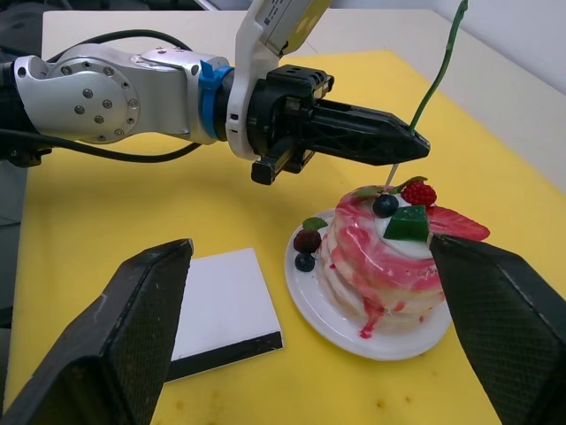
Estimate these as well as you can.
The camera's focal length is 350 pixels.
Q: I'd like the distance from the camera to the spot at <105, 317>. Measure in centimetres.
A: 6.1 centimetres
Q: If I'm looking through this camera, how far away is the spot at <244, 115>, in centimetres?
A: 21.0 centimetres
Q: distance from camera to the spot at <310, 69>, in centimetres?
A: 22.4 centimetres
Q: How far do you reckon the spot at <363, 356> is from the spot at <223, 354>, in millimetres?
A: 85 millimetres
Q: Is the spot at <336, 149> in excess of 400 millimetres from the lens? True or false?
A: false
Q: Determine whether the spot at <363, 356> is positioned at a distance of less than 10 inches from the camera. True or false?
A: true
